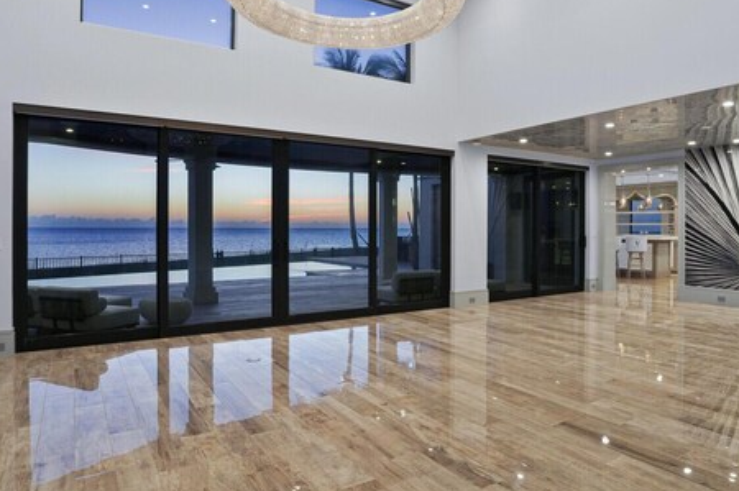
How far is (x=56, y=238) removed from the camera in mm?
5760

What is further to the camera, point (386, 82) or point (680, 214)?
point (680, 214)

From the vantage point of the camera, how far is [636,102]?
5.49 m

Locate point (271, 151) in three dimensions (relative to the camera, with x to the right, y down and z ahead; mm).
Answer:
(-1367, -1338, 6823)

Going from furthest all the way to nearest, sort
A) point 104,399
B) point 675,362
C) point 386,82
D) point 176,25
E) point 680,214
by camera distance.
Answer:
point 680,214, point 386,82, point 176,25, point 675,362, point 104,399

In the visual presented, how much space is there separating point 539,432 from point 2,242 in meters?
5.62

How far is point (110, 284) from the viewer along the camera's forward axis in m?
6.11

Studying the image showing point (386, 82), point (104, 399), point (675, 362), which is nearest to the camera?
point (104, 399)

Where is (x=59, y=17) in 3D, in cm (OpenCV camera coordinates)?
(-350, -260, 549)

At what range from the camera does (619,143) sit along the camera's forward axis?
8214 mm

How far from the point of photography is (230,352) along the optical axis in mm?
5447

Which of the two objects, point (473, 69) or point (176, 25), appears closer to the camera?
point (176, 25)

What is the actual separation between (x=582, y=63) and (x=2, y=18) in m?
6.76

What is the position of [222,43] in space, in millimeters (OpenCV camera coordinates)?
(-1969, -2737, 6452)

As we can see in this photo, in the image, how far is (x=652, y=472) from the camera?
2.73 m

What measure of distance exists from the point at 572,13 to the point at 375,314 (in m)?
5.13

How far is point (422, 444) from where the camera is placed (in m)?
3.13

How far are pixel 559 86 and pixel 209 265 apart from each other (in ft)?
17.5

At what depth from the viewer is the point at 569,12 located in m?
6.15

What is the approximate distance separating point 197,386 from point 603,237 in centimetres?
912

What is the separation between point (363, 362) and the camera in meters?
5.04

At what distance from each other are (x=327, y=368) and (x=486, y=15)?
238 inches

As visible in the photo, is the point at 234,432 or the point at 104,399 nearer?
the point at 234,432
